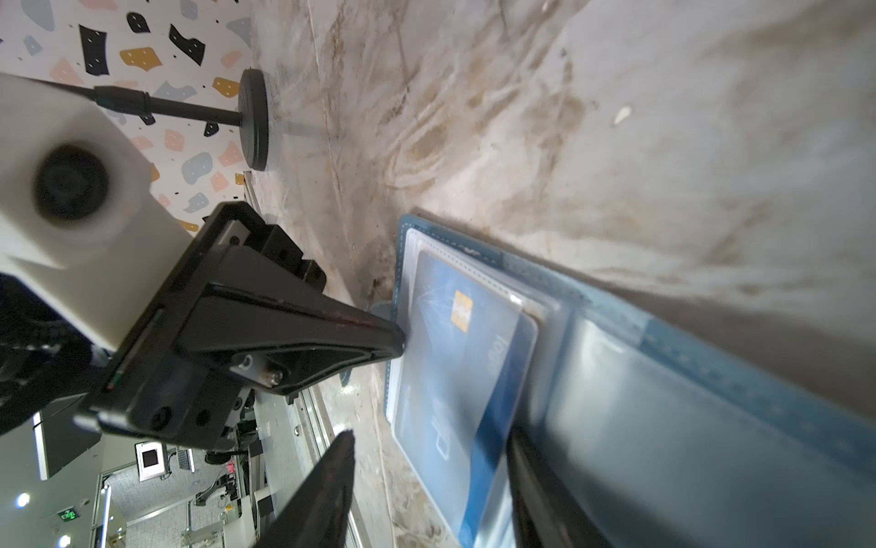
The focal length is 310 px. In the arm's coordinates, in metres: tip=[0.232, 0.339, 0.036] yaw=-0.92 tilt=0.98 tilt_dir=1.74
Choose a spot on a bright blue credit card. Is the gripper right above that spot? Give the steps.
Bright blue credit card: pixel (455, 380)
Where the gripper would land: (465, 431)
Offset right in the image ≈ -0.005 m
Offset up in the image ≈ 0.015 m
Image right, in the arm's axes = (cos(yaw), sin(yaw)) = (cos(-0.92), sin(-0.92)) = (0.606, -0.796)
Image up, in the arm's axes = (-sin(yaw), cos(yaw)) = (0.796, 0.606)
Move = offset right * image right + offset up * image up = -0.005 * (0.606, -0.796) + 0.015 * (0.796, 0.606) = (0.009, 0.013) m
New position = tip + move = (0.232, 0.339) + (0.009, 0.013) = (0.241, 0.352) m
Distance to move = sqrt(0.009^2 + 0.013^2) = 0.016 m
Lined up (within 0.02 m)? 0.016 < 0.02, so yes
